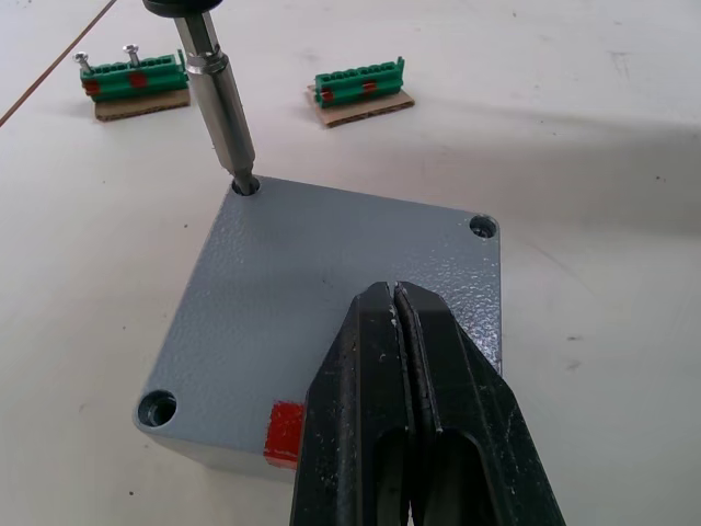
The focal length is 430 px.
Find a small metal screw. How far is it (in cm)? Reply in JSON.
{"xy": [129, 48], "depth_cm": 19.5}
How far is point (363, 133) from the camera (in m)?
0.218
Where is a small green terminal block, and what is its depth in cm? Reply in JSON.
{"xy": [366, 82], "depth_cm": 21.9}
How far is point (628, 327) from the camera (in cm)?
17.0
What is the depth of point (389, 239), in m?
0.117
